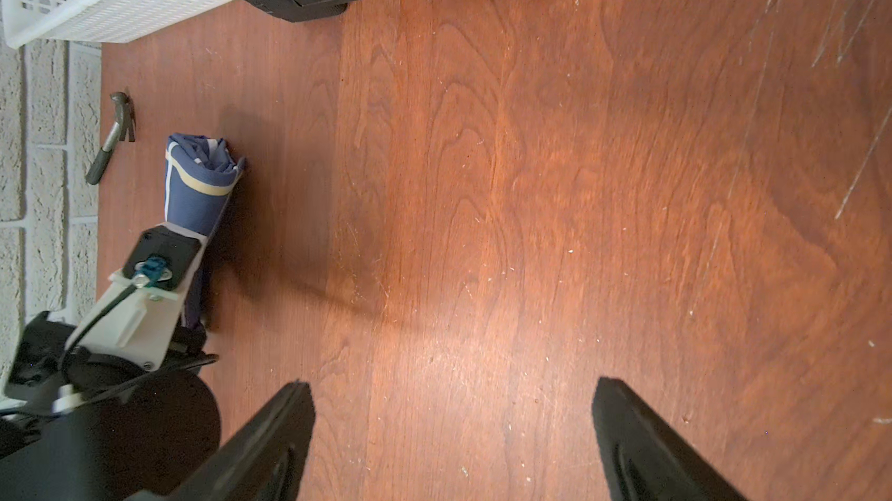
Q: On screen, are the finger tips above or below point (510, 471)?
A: above
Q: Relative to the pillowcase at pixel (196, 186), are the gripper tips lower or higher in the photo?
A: lower
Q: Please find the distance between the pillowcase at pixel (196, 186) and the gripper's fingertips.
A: 0.324 m
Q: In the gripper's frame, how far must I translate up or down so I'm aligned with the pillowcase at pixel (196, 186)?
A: down 0.040 m
